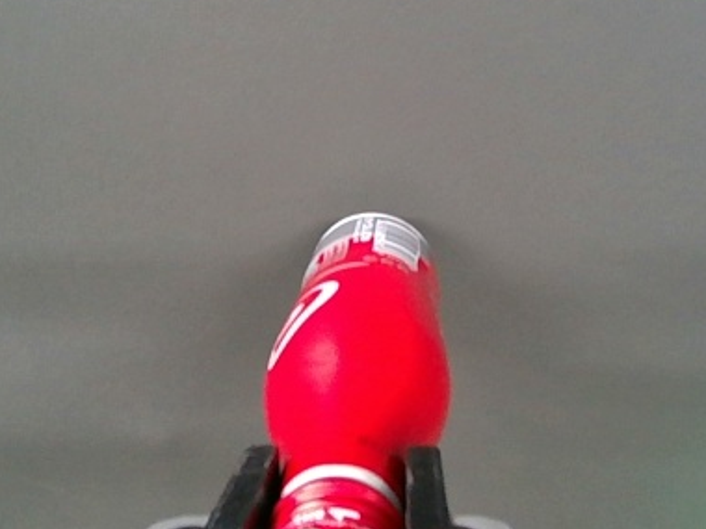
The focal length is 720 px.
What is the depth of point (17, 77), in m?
0.307
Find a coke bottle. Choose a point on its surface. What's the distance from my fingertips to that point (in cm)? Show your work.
Where the fingertips would meet: at (331, 486), depth ≈ 15.5 cm
Coke bottle: at (357, 383), depth ≈ 17.0 cm
Forward = object depth - fingertip depth = 17.0 - 15.5 = 1.5 cm
Right of the fingertips ≈ 0.5 cm
Down from the fingertips ≈ -1.9 cm
Straight-line distance = √(forward² + right² + down²) = √(1.5² + 0.5² + (-1.9)²) = 2.5 cm
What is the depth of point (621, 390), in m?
0.355
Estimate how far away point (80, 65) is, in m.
0.305
